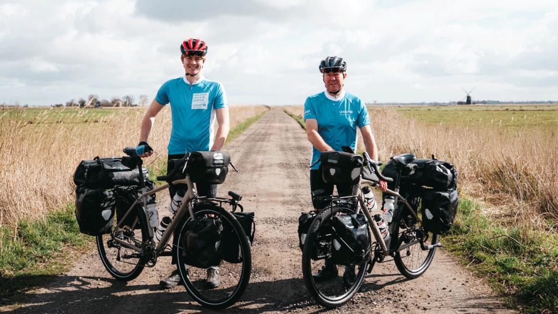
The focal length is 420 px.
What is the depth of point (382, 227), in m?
4.250
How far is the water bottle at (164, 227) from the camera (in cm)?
414.5
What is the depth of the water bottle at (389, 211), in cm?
440.6
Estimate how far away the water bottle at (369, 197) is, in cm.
418.4
